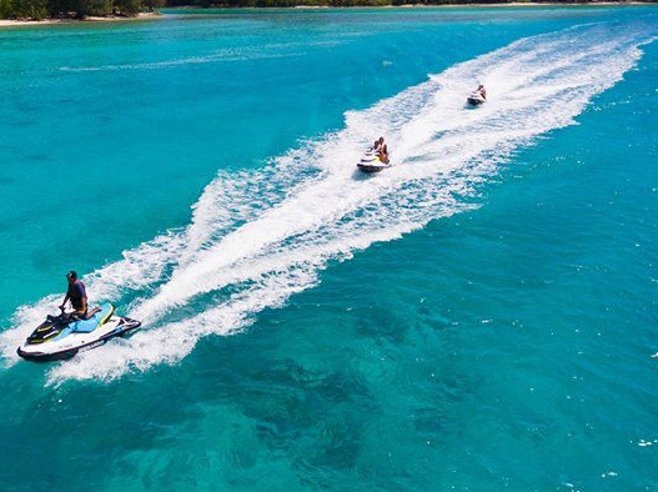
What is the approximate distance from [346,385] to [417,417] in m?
1.68

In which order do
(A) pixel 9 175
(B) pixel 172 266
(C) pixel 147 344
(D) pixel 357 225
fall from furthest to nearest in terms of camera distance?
1. (A) pixel 9 175
2. (D) pixel 357 225
3. (B) pixel 172 266
4. (C) pixel 147 344

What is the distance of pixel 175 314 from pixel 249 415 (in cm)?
456

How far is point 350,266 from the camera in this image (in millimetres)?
20355

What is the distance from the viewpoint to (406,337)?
54.8ft

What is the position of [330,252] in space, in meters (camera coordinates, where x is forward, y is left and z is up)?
(21.18, 0.02, -0.20)

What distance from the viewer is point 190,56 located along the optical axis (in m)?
65.8

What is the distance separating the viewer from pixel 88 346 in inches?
600

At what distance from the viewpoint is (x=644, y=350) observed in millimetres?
16800

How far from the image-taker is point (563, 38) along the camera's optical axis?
81.1m

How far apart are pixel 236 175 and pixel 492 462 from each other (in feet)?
59.2

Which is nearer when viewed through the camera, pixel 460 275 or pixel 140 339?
pixel 140 339

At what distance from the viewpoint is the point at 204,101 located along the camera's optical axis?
4436 centimetres

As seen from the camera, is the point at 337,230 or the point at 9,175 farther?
the point at 9,175

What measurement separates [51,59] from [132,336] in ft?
189

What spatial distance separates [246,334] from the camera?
54.5 feet

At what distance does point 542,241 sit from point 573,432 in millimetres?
9491

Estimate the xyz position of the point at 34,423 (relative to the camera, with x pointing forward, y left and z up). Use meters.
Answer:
(13.09, 6.07, -3.68)

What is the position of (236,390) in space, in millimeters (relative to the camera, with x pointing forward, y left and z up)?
(14554, 2065, -3167)

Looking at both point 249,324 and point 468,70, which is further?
point 468,70

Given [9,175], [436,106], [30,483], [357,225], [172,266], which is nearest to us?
[30,483]

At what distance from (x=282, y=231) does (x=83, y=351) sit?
8884 millimetres

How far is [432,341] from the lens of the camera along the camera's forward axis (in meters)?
16.6
